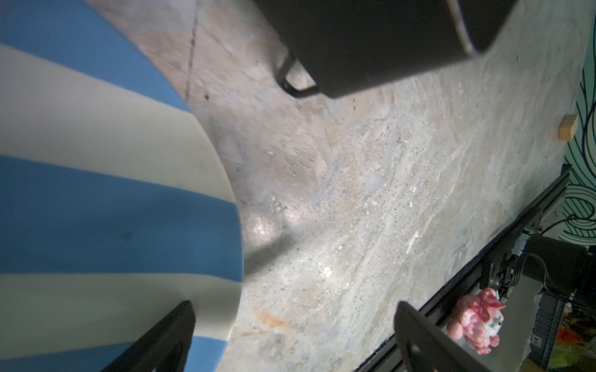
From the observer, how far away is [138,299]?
0.086 metres

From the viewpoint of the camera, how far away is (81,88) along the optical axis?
6.8 centimetres

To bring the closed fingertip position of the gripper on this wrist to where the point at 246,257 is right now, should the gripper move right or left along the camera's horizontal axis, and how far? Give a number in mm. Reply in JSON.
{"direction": "left", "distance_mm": 25}

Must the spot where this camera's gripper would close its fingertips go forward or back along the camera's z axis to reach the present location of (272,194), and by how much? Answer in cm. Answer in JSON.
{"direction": "forward", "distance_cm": 1.9}

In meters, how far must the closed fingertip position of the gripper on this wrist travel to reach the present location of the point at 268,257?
0.033

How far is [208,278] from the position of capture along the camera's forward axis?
0.324ft

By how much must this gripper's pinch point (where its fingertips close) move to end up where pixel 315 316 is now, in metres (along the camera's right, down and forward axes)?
(0.016, 0.031, 0.052)

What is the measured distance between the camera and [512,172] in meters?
0.287

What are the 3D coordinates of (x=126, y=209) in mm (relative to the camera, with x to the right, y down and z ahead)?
(-64, 6, 80)

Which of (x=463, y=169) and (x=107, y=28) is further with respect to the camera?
(x=463, y=169)

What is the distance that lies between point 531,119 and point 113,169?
0.452 metres

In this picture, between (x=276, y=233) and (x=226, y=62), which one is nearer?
(x=226, y=62)

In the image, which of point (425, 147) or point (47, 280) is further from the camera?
point (425, 147)

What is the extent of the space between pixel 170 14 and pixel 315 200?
0.338 feet

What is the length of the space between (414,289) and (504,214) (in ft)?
0.701

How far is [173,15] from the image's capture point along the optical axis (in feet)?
0.259

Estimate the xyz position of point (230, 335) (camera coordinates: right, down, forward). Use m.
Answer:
(-0.033, 0.070, 0.109)

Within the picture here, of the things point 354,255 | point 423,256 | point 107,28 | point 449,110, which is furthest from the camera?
point 423,256

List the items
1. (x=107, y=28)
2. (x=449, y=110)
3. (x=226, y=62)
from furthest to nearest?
1. (x=449, y=110)
2. (x=226, y=62)
3. (x=107, y=28)

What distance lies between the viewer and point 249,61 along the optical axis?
95 mm

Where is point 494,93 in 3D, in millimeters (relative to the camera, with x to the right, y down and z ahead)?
(209, -96, 218)

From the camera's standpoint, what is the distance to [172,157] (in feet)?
0.274

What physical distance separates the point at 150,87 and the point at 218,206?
0.162 ft

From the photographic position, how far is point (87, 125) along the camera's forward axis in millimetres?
70

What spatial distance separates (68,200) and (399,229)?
19.9cm

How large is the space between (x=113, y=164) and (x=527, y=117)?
17.08 inches

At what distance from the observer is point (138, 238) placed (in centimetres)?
8.3
